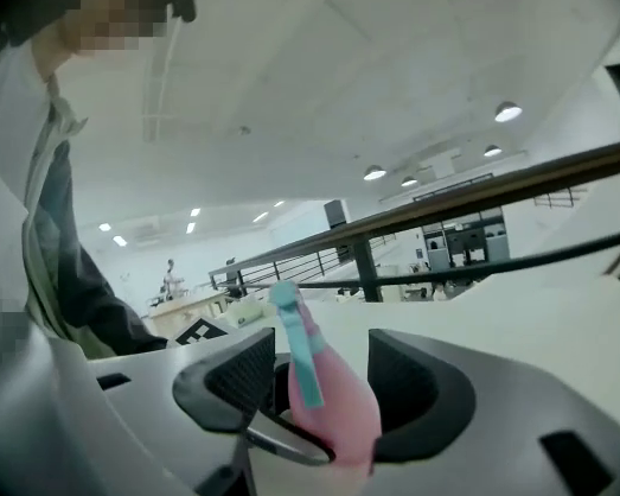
1. How far off is the surface at (377, 387) from whoever took this picture? Answer in a sentence.
In this image, the depth of the surface at (377, 387) is roughly 0.08 m.
2. please estimate depth for the surface at (229, 383)
Answer in a sentence.
The surface at (229, 383) appears at a camera distance of 0.06 m.
3. Estimate how far from the lens the surface at (387, 389) is. Answer in a sentence.
The distance between the lens and the surface at (387, 389) is 0.07 m.
